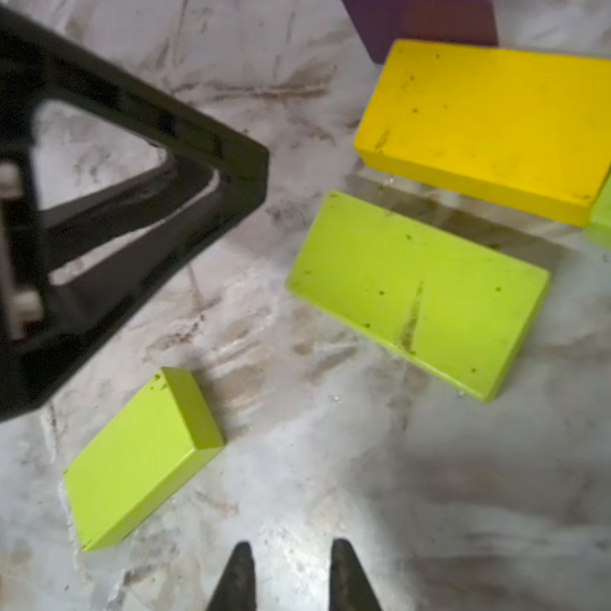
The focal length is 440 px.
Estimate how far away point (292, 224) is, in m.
0.145
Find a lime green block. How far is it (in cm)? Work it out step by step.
Position in the image: (439, 298)
Opposite edges: (307, 235), (521, 339)
Size in the image = sqrt((521 - 307)^2 + (339 - 235)^2) = 238 px
True size ≈ 5.9 cm
Distance from the camera = focal length * true size / size in the image = 440 * 5.9 / 238 = 10.9 cm
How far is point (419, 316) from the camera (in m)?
0.105
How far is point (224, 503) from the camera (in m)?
0.142
